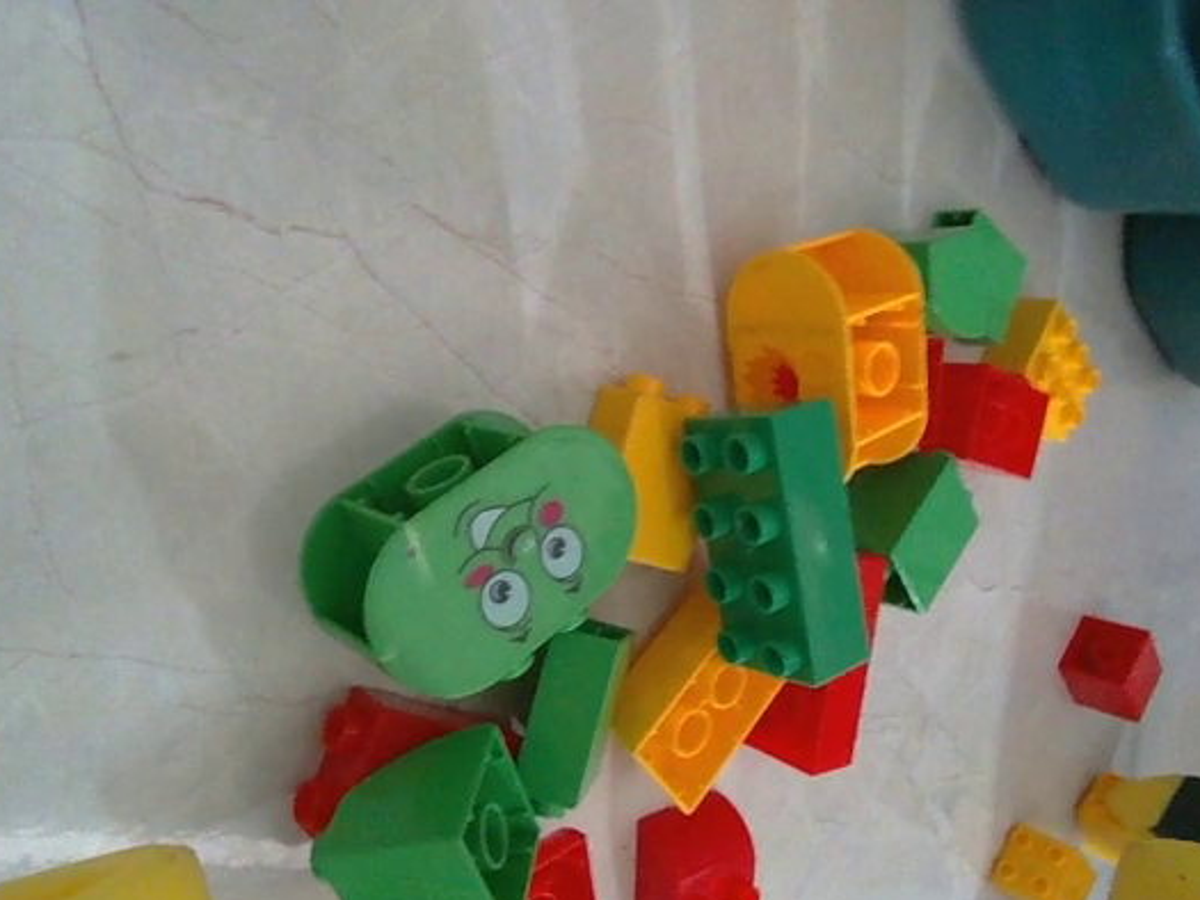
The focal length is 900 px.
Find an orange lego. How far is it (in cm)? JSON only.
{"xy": [1045, 873], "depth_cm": 41.4}
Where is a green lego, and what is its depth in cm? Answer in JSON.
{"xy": [426, 850], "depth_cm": 15.7}
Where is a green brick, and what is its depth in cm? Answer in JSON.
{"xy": [915, 515], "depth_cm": 26.1}
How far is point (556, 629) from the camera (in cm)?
18.1
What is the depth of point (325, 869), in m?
0.162
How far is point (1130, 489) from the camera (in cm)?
44.6
